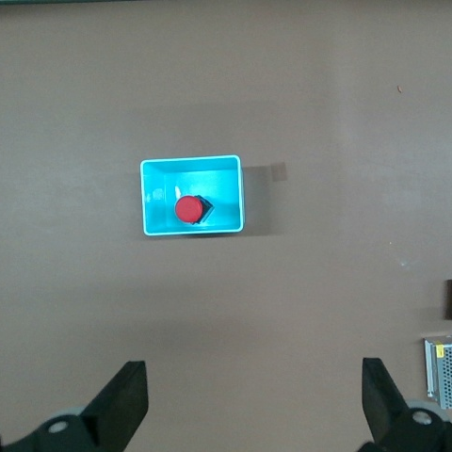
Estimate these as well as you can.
Measured left/right from the fingertips, the red button at column 189, row 209 sits 12 cm left.
Relative to the jaws, the side-to-side position of the cyan box at column 147, row 200 is 18 cm left.
Moving straight along its axis, the tool tip reaches the level of the cyan box at column 147, row 200 after 37 cm.
The remaining forward travel before the fingers are even with the red button at column 189, row 209 is 35 cm.
